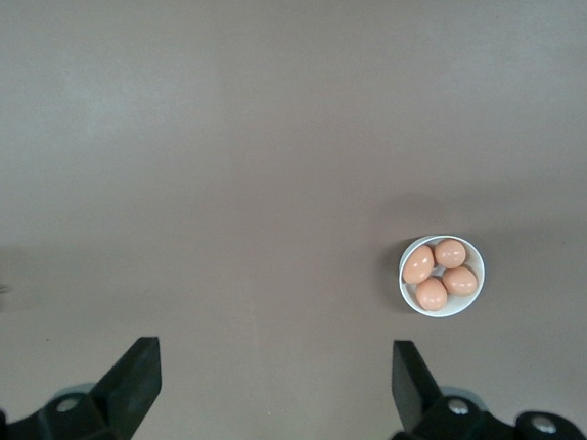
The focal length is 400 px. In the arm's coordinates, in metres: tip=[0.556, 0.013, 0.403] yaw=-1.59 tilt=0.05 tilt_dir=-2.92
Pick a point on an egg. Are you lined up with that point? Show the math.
Egg: pixel (418, 266)
Spot straight below the gripper: (292, 200)
Error right in the image ≈ 0.172 m
Error up in the image ≈ -0.088 m
Image right, in the arm's axes = (cos(yaw), sin(yaw)) = (cos(-1.59), sin(-1.59)) = (-0.019, -1.000)
Image up, in the arm's axes = (-sin(yaw), cos(yaw)) = (1.000, -0.019)
Move = error right × image right + error up × image up = 0.172 × (-0.019, -1.000) + (-0.088) × (1.000, -0.019) = (-0.091, -0.170) m
Goal = tip + move = (0.556, 0.013) + (-0.091, -0.170) = (0.465, -0.157) m
Length of the move = √((-0.091)² + (-0.170)²) = 0.193 m
Lined up (within 0.02 m)? 0.193 ≥ 0.02, so no
